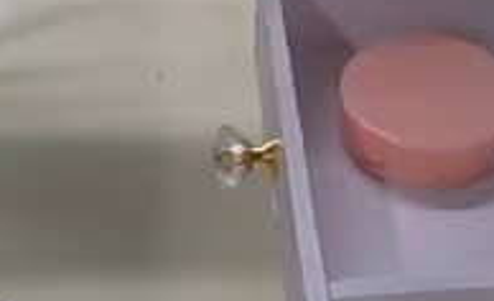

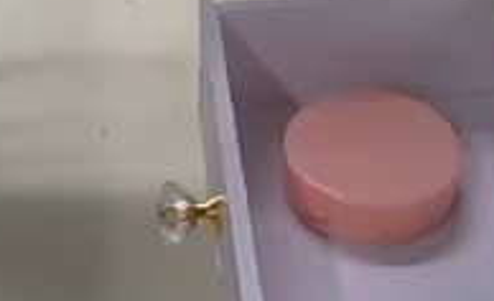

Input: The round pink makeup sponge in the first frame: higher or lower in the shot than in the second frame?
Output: Higher.
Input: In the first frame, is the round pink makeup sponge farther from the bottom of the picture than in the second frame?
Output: Yes.
